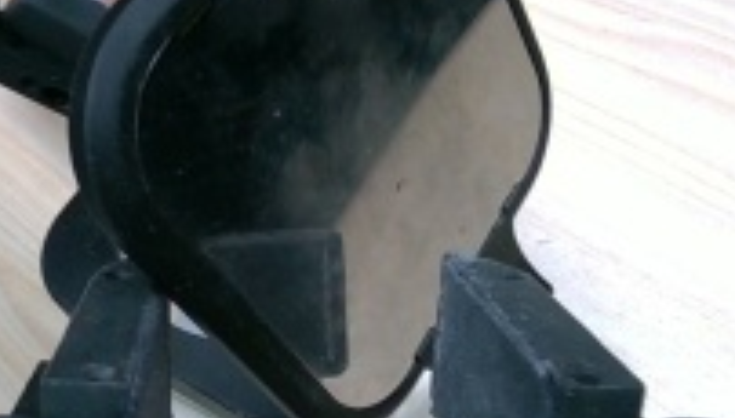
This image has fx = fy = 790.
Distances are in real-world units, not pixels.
Input: distance from the spot at (169, 154) to the spot at (216, 176)?
Output: 2.2 cm
Input: distance from the spot at (587, 139) to the spot at (151, 198)?
Output: 19.9 cm
Input: distance from the spot at (154, 41) to the spot at (547, 41)?
Output: 22.0 cm
Input: The spot at (151, 198) or the spot at (547, 41): which one is nearer the camera?
Output: the spot at (151, 198)
Input: Depth to the spot at (169, 154), please.
Output: 8.5 cm
Input: Which of these two is further from the camera: the spot at (154, 41), the spot at (631, 336)?
Output: the spot at (631, 336)
Input: how far away is the spot at (587, 139) from the camera in this shot
Output: 26.0 cm
